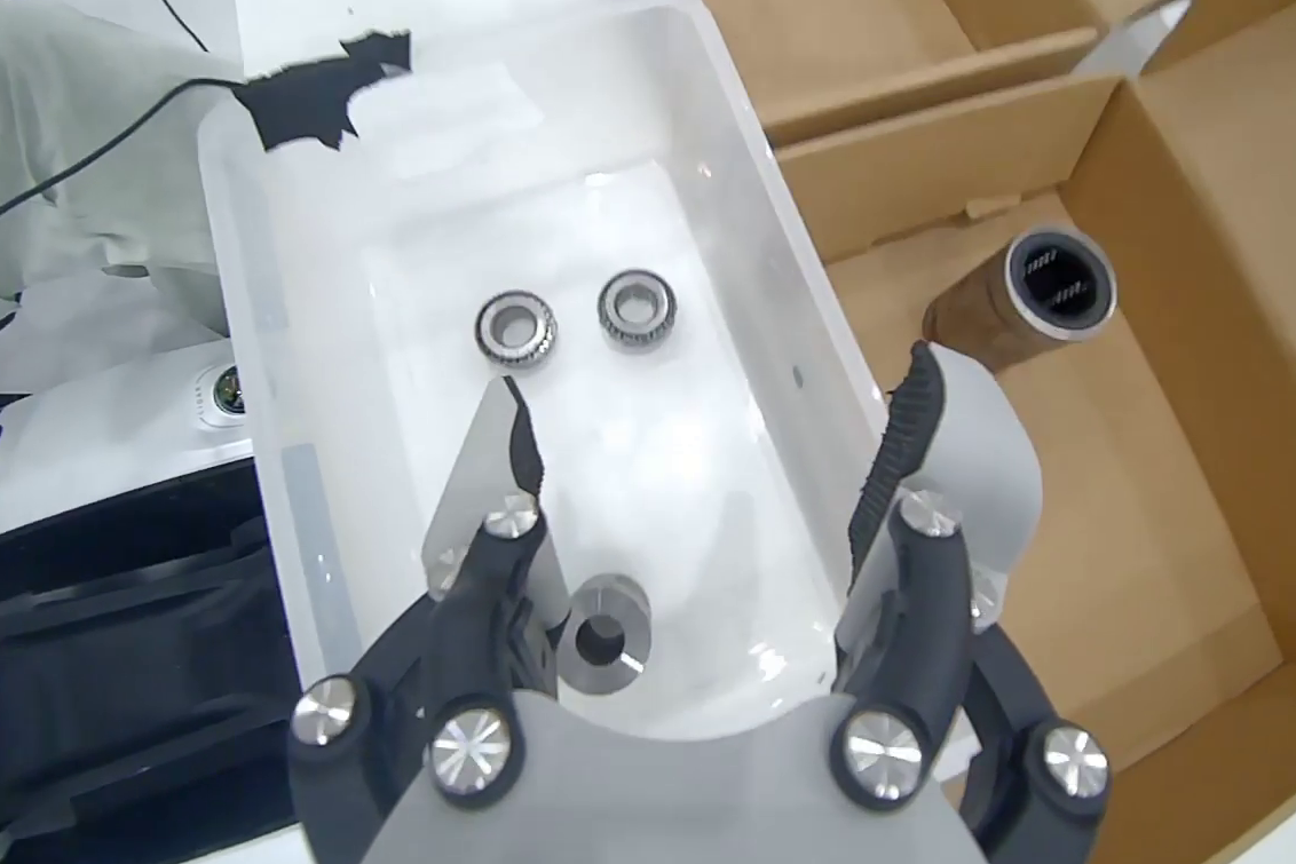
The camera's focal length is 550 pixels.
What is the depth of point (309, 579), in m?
0.161
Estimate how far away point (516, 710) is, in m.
0.061
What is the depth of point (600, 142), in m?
0.280
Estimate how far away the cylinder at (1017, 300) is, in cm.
22.9
